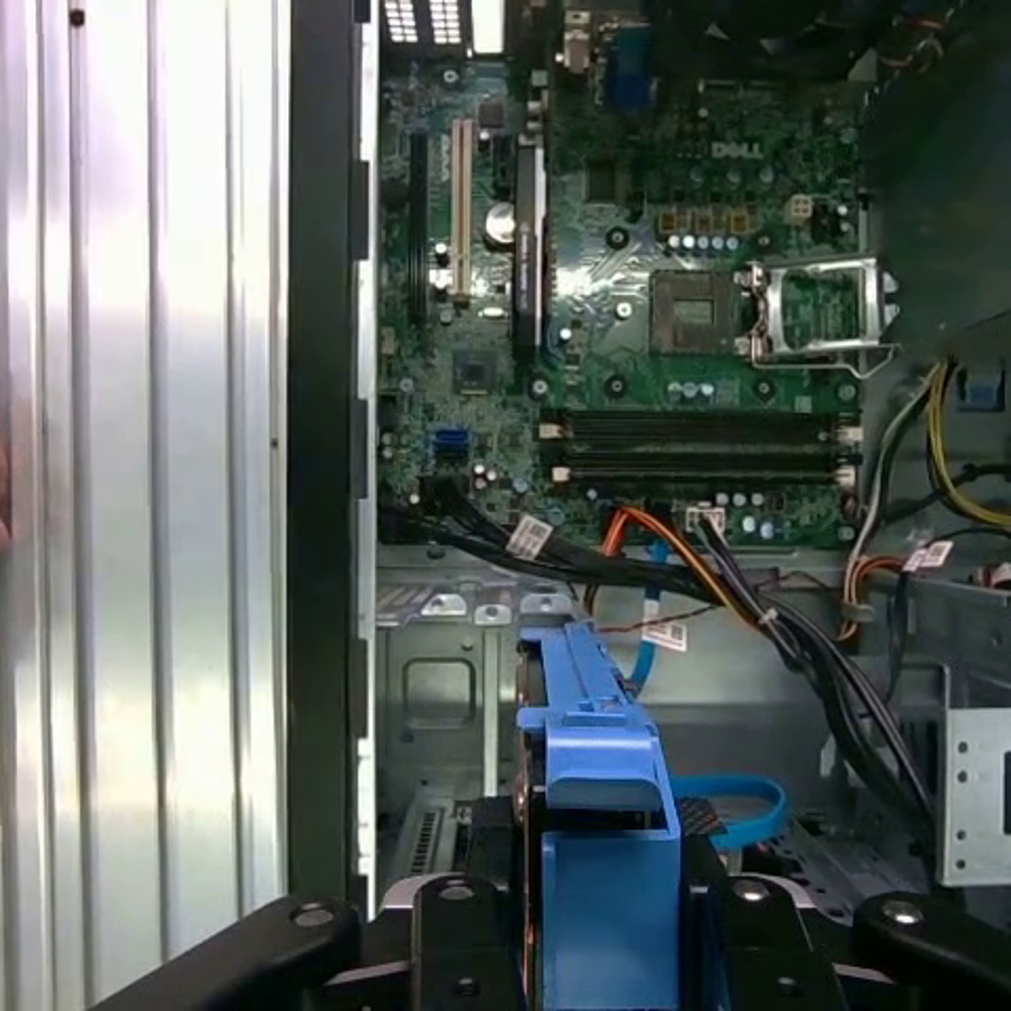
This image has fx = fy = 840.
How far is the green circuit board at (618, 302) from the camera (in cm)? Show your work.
True size ≈ 20.1 cm
Edges: (609, 510), (627, 116)
Size in the image = √((627 - 609)² + (510 - 116)²) = 394 px
Distance = focal length · true size / size in the image = 840 · 20.1 / 394 = 42.9 cm
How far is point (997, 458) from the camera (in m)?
0.441
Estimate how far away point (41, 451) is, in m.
0.429
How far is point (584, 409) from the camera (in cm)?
41.6
